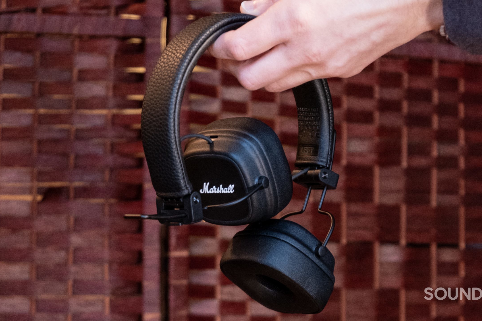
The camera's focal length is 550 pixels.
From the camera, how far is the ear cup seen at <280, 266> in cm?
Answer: Maybe 33.6 cm.
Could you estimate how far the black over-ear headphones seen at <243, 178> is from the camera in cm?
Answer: About 33.2 cm from the camera.
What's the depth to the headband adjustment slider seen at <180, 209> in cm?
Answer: Roughly 30.8 cm.
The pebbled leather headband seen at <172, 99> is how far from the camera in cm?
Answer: Around 30.0 cm.
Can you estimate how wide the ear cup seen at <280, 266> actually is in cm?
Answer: Maybe 7.2 cm.
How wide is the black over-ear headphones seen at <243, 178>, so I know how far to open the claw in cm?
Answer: Best guess: 13.7 cm.
